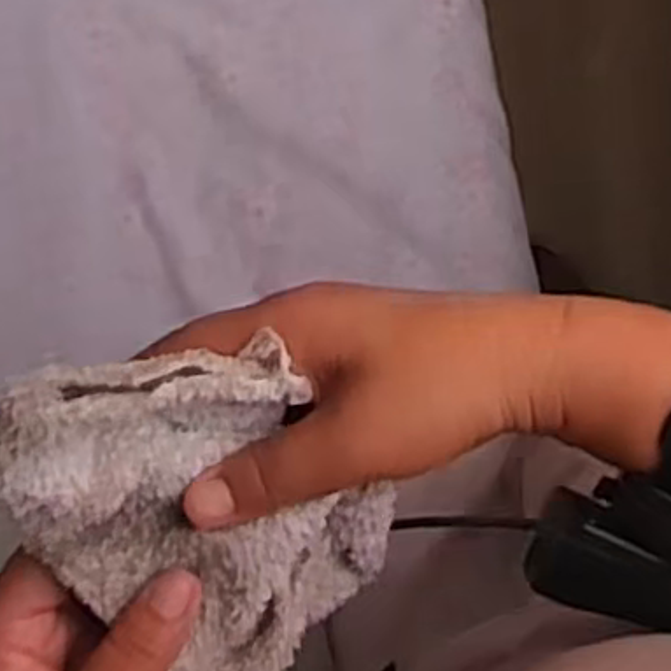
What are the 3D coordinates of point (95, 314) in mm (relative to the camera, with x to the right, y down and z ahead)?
(-199, -18, 946)

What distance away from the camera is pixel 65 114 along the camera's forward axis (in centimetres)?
95.0

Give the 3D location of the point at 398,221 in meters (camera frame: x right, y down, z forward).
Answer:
(0.050, -0.090, 0.888)

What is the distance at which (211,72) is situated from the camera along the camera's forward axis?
926 millimetres

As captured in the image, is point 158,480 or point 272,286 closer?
point 158,480

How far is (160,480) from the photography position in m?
0.340

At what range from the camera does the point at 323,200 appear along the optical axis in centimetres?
90.4

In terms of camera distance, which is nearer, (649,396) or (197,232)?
(649,396)

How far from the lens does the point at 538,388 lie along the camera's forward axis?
1.078 feet

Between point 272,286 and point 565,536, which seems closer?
point 565,536

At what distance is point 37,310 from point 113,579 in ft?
2.073

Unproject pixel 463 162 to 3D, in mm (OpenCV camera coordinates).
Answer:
(101, -136, 884)

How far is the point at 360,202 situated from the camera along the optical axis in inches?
35.31

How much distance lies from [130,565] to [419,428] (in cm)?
10.1

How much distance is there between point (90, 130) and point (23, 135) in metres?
0.058

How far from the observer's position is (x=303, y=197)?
2.984 feet

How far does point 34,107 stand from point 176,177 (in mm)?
135

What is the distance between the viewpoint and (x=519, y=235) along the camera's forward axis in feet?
2.993

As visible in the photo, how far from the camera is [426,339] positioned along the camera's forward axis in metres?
0.333

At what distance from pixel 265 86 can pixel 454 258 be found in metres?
0.209

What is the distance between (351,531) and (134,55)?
0.659 meters
